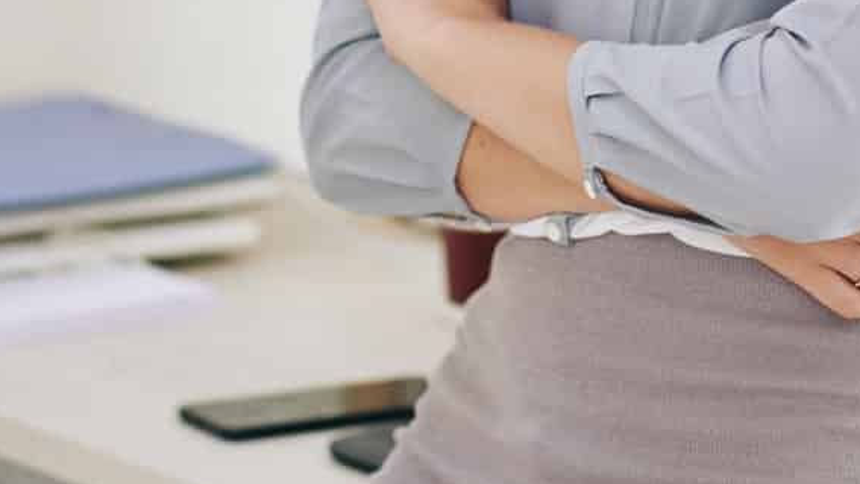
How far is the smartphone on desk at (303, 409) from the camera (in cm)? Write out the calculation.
Edge pixels: (180, 422), (424, 392)
Actual size ~ 13.7 cm
Apparent size = sqrt((424 - 180)**2 + (422 - 392)**2) = 246 px
Focal length ~ 6690 px
Depth = focal length * actual size / apparent size = 6690 * 13.7 / 246 = 372.6 cm
